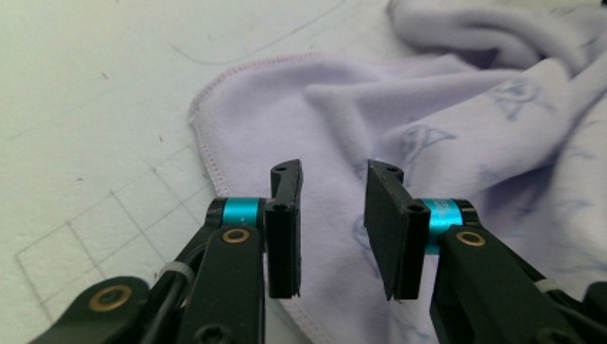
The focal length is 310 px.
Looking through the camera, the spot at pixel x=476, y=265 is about six centimetres away.
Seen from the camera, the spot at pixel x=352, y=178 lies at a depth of fifteen centimetres.
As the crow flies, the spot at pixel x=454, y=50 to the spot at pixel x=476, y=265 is nineteen centimetres.
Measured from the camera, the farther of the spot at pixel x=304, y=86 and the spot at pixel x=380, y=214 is the spot at pixel x=304, y=86.
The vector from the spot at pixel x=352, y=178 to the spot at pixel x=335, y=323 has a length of seven centimetres.
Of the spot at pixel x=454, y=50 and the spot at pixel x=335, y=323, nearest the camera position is the spot at pixel x=335, y=323.
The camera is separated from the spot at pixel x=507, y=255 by six centimetres.
